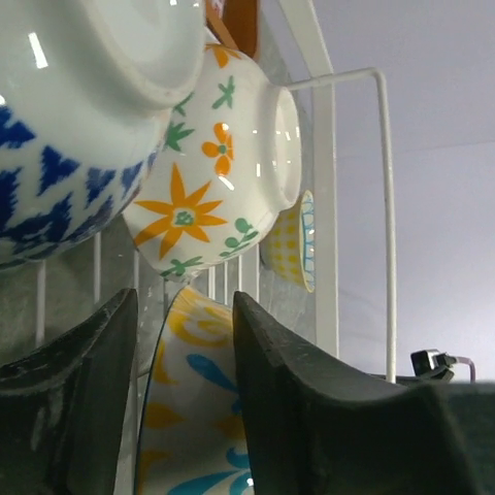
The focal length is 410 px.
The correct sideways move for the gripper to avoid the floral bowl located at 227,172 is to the left.
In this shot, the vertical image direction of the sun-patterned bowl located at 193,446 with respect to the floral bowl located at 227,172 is down.
